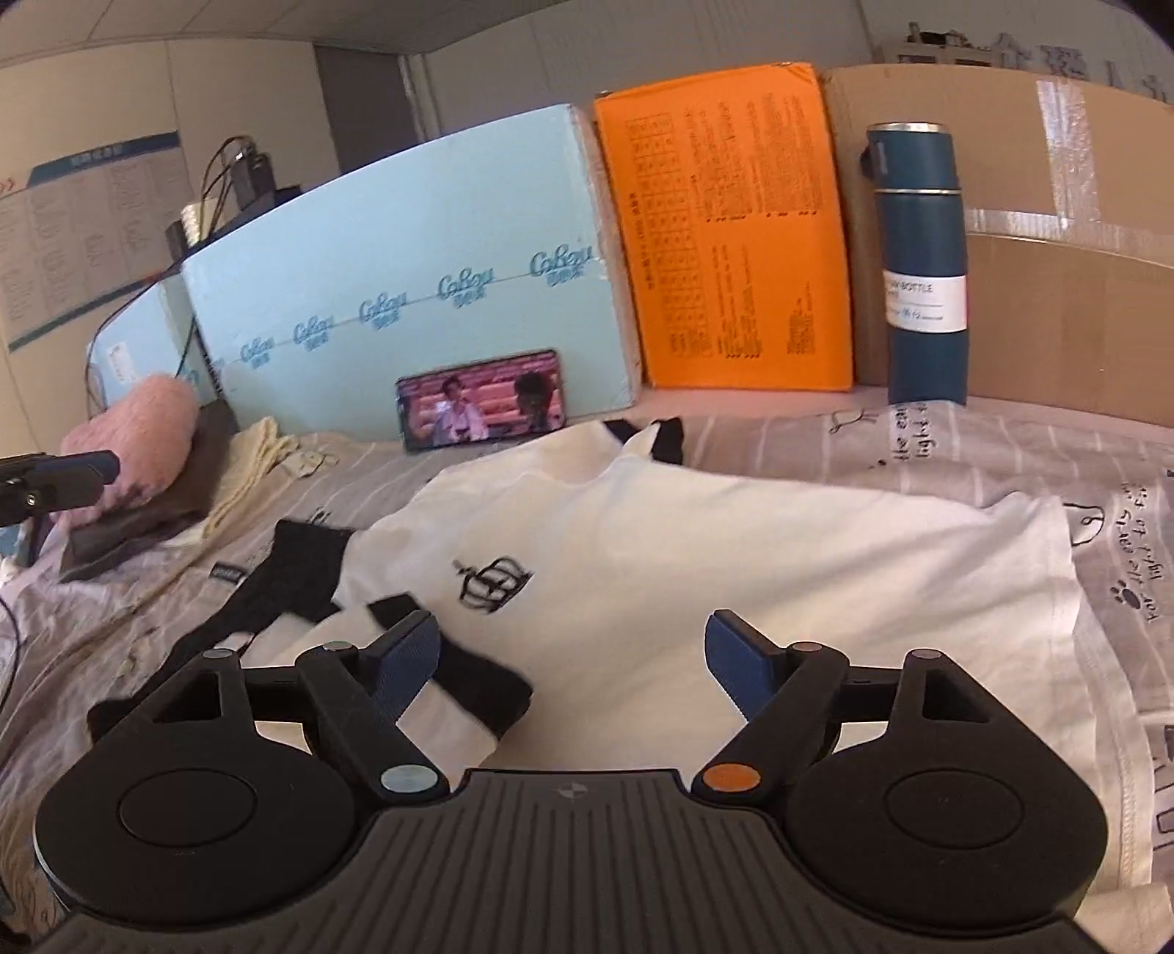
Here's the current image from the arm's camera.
If the camera's far clipping plane were pulled steadily inward, which of the phone or the dark teal bottle near column 915, row 173 would get clipped first?

the phone

The dark teal bottle near column 915, row 173 is not as close as the phone to which side edge of the photo, right or left?

left

Shove the dark teal bottle near column 915, row 173 toward the phone: does it go right or left in this picture?

left

Which of the dark teal bottle near column 915, row 173 or the phone could the wrist camera touch with a longer straight move?

the phone

